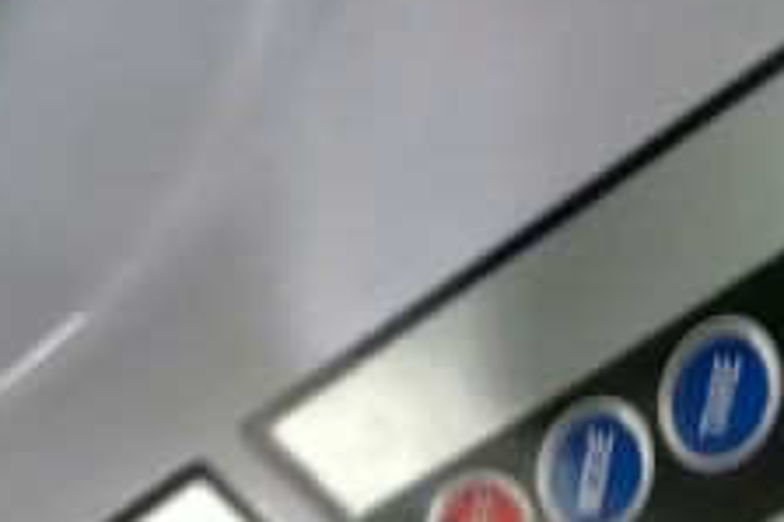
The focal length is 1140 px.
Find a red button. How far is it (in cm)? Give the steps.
Location: (481, 513)
Edges: (428, 518), (530, 518)
Size in pixels = 530 - 428 = 102 px
Physical size ≈ 1.0 cm
Depth = focal length · physical size / size in pixels = 1140 · 1.0 / 102 = 11.2 cm
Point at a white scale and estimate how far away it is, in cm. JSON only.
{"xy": [621, 127], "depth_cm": 9.9}
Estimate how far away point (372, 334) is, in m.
0.11
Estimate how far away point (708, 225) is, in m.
0.10
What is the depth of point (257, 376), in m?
0.11
